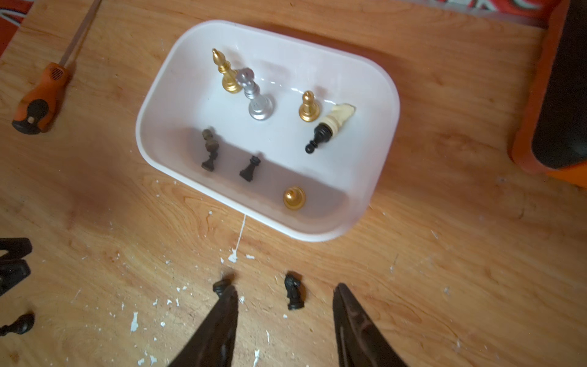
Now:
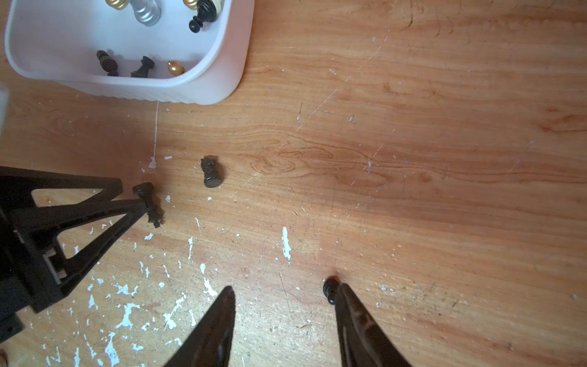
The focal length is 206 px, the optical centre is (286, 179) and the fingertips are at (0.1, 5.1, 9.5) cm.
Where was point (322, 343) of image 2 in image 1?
out of view
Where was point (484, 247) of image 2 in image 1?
out of view
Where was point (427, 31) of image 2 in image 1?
[536, 231]
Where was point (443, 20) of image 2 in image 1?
[555, 226]
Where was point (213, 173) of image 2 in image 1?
[297, 298]
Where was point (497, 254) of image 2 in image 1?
out of view
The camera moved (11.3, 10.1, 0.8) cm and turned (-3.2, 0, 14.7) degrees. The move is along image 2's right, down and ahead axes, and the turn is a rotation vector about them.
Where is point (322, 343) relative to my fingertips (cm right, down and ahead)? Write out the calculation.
Match in image 1: out of view, so can't triangulate
Estimated depth ~ 18.4 cm
Right of the camera ~ 3.2 cm
Down from the camera ~ 13.7 cm
Offset = (right, down, depth) - fingertips = (3.2, 13.7, 18.4) - (0.1, 5.1, 9.5) = (3.1, 8.6, 8.9) cm
Between the fingers? no
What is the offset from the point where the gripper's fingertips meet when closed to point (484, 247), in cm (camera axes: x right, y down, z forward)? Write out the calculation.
Match in image 1: out of view, so can't triangulate
Estimated depth ~ 16.7 cm
Right of the camera ~ 16.0 cm
Down from the camera ~ 5.2 cm
Offset = (right, down, depth) - fingertips = (16.0, 5.2, 16.7) - (0.1, 5.1, 9.5) = (15.9, 0.1, 7.2) cm
Between the fingers? no
